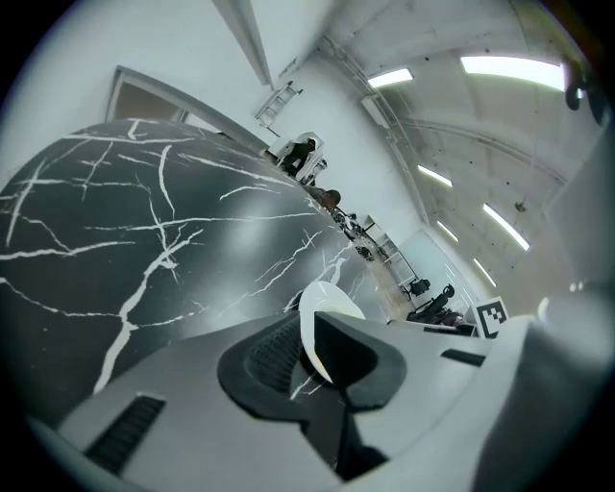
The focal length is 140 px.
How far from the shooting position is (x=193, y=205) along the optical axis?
15.4 cm

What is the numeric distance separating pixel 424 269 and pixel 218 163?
22.379 feet

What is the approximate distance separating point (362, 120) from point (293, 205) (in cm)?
465.5

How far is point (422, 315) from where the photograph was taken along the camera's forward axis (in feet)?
5.524

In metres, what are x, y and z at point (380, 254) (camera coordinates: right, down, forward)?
(2.996, 0.419, 5.566)

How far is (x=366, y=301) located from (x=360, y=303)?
42 millimetres

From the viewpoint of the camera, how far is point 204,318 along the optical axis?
97 mm

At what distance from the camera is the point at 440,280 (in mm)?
4343

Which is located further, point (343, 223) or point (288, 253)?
point (343, 223)

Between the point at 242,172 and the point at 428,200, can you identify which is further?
the point at 428,200

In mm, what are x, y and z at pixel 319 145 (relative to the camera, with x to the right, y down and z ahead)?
(203, -1563, 2045)

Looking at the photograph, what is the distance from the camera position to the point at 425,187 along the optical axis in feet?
13.658

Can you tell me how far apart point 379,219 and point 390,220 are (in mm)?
609

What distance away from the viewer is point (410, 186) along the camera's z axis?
4.607 m

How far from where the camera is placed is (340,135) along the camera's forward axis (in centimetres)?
344.7

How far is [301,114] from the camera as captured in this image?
3016 mm

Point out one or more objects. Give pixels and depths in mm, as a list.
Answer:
- plate (328,298): 218 mm

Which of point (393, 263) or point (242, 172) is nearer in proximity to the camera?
point (242, 172)
